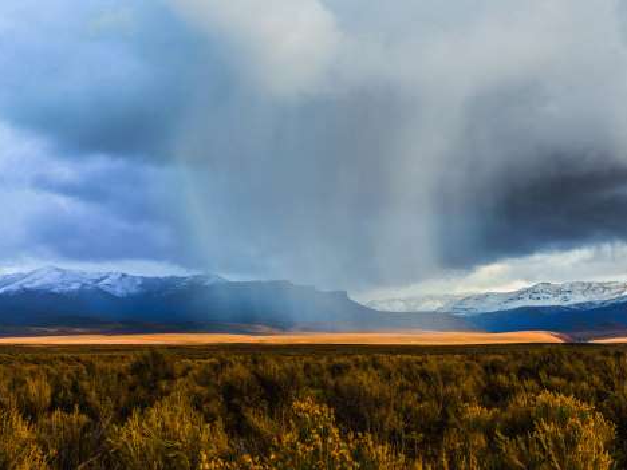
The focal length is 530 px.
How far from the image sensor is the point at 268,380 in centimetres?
1260

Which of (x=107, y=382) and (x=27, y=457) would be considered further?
(x=107, y=382)

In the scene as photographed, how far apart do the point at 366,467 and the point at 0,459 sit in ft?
13.0

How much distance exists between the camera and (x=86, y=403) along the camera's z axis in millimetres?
10951

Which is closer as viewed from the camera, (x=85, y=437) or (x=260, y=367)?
(x=85, y=437)

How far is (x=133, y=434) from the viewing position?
5397 millimetres

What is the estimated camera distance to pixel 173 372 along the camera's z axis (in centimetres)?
1519

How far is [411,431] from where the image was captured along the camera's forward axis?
8.14 metres

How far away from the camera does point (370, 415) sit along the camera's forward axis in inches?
347

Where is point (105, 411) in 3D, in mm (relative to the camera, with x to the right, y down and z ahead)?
(-3976, 3390, 10138)

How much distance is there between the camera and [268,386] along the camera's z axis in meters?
12.5

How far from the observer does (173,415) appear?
21.7 feet

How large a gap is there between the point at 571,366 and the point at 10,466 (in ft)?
46.1

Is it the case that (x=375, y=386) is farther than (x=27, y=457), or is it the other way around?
(x=375, y=386)

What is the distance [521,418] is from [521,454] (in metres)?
1.74

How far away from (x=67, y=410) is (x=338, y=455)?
8214 millimetres

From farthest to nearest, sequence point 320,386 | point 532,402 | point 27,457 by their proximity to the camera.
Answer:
point 320,386, point 532,402, point 27,457

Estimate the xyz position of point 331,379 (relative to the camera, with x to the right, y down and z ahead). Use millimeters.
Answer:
(423, 3365, 12169)

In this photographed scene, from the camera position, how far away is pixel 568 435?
204 inches

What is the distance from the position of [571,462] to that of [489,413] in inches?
103

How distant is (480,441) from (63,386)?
10094 millimetres

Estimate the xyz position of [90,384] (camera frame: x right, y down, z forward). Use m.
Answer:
(-5.18, 3.50, 12.35)

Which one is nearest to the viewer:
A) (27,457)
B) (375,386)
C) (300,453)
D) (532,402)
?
(300,453)
